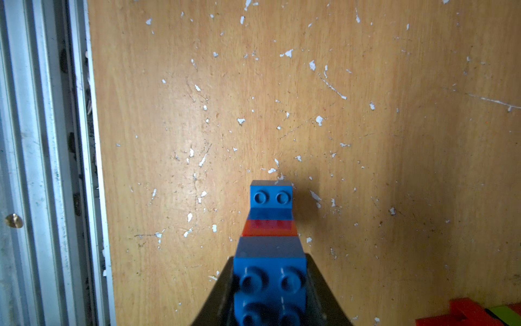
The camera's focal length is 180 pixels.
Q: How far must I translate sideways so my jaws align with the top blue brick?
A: 0.4cm right
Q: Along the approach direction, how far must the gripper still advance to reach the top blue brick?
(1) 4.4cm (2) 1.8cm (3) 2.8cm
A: 1
